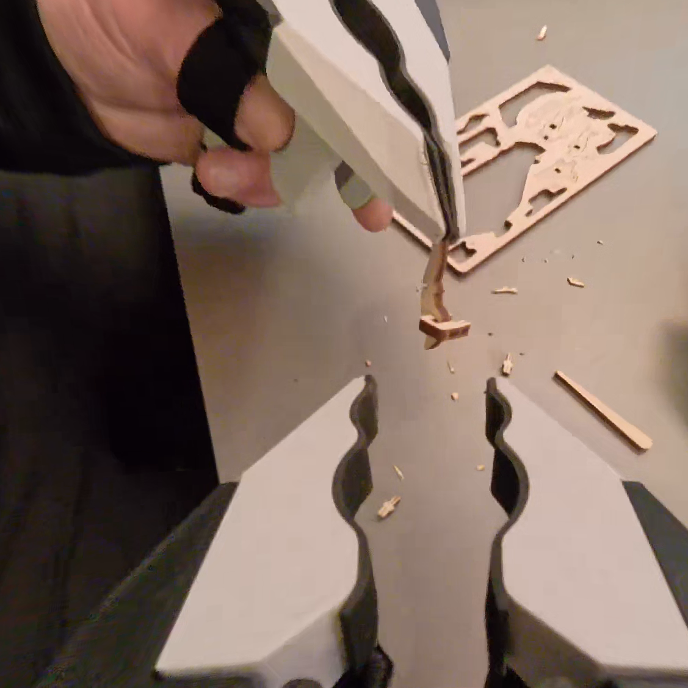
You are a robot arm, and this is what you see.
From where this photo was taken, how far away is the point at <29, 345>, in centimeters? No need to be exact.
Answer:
It's 28 centimeters away.
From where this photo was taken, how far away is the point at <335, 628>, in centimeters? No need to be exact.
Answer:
It's 6 centimeters away.
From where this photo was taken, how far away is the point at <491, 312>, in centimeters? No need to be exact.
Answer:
It's 24 centimeters away.
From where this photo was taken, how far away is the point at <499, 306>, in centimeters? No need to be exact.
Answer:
It's 25 centimeters away.
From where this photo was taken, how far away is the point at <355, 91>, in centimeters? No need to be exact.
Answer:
It's 14 centimeters away.
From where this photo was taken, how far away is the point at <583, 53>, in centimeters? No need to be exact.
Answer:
It's 35 centimeters away.
